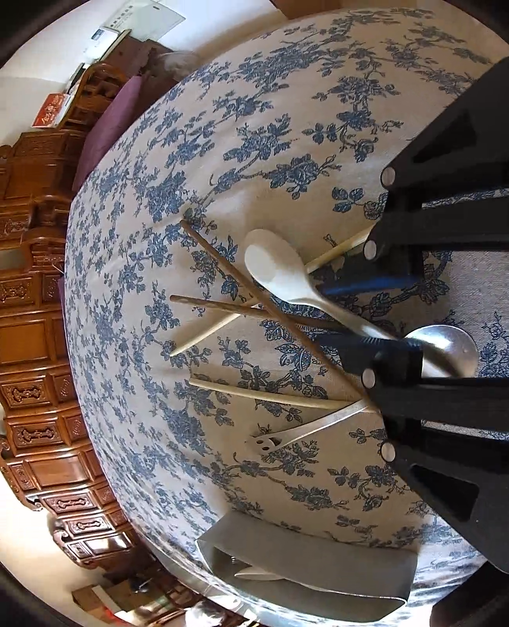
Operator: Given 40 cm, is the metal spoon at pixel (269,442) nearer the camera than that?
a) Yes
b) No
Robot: a)
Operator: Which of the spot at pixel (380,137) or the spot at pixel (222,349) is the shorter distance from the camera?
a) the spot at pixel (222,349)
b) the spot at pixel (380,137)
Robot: b)
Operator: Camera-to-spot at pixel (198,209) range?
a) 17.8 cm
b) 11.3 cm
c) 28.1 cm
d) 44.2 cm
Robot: a)
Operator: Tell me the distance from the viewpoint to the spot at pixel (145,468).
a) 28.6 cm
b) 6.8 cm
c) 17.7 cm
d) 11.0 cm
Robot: a)
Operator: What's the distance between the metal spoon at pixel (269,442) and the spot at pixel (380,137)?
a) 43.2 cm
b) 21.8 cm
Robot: b)
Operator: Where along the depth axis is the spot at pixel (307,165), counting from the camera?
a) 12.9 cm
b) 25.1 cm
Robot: a)
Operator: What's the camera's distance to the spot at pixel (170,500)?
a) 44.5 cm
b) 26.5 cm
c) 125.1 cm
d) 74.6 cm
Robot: b)
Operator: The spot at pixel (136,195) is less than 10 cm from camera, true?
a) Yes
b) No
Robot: b)
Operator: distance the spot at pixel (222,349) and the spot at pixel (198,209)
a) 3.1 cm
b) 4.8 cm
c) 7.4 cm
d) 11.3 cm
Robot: d)
